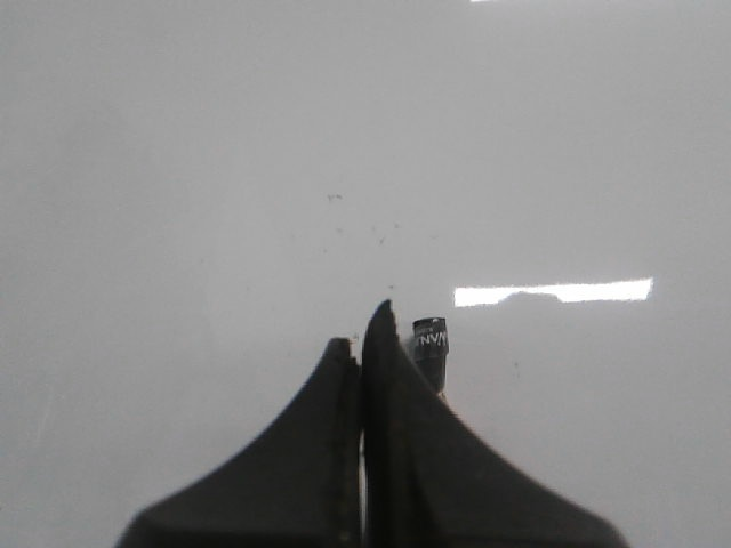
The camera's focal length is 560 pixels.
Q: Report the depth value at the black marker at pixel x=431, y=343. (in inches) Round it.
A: 13in from the camera.
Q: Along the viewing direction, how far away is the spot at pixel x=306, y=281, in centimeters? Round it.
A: I'd estimate 36cm.
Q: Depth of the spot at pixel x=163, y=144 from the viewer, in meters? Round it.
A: The spot at pixel x=163, y=144 sits about 0.38m away.
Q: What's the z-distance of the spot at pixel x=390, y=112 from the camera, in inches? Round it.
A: Looks like 15in.
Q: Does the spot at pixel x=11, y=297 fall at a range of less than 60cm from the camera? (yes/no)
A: Yes
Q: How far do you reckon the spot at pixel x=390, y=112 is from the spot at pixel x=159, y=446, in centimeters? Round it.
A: That's roughly 26cm.
